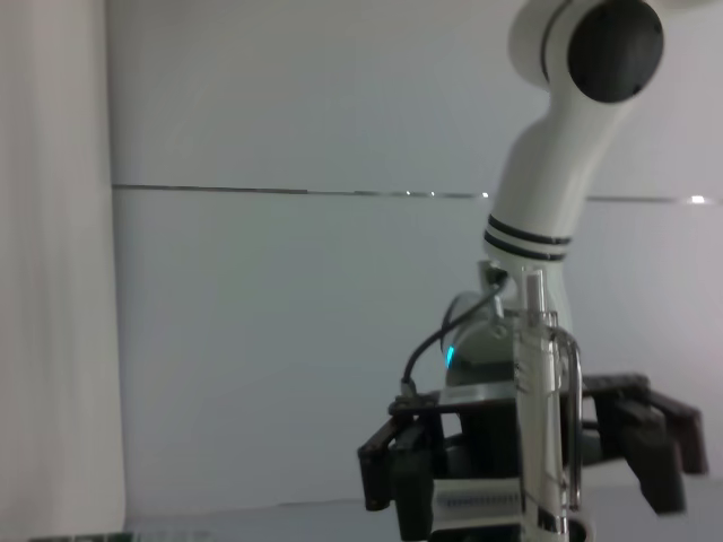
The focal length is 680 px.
Pixel (2,290) — depth (inches)?
=> 16.7 inches
Guess how far pixel (267,307) is from the lens. I need it in inches.
=> 32.1 inches
What is the direct line distance between pixel (130,93) and pixel (2,290) (inches)?
=> 14.6 inches
Estimate the real-world distance between pixel (220,306) and pixel (364,280). I need it in inches.
=> 6.8 inches
How far does pixel (220,306) lie from the point of view of this shot (inches)?
=> 31.8 inches
What's the distance to pixel (243,198) from the camera position (inches)?
=> 30.7 inches
